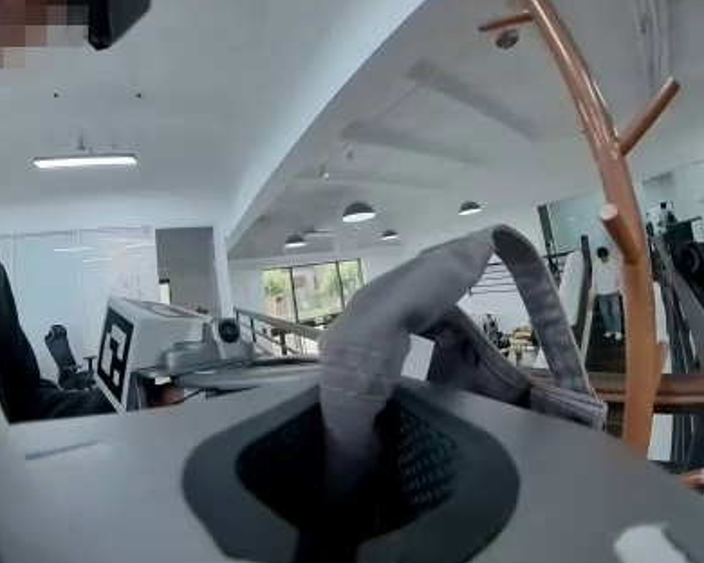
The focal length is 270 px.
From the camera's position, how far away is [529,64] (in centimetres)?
237.5

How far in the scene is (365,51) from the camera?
2.818 ft

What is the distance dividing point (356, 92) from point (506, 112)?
402.4 centimetres

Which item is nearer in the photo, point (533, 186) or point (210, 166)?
point (210, 166)

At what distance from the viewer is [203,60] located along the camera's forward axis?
2164 mm

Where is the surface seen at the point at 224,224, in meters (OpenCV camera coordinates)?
(-2.059, -0.874, 4.095)

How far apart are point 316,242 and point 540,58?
6.15 metres

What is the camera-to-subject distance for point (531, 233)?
19.633ft

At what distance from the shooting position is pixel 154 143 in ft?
11.02

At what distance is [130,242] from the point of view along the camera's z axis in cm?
343.5

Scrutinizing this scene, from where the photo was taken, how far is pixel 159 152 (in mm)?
3572

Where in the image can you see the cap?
[410,307]

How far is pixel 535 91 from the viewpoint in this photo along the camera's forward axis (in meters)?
2.94

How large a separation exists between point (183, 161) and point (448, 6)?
4.57 metres

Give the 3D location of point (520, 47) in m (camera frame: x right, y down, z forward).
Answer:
(1.972, -2.642, 2.114)

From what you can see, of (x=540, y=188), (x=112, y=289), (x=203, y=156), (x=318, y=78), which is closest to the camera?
(x=318, y=78)

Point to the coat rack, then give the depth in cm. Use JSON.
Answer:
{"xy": [611, 199], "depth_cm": 20.1}

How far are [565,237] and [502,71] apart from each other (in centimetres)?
486.8

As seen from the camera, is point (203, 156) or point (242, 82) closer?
point (242, 82)
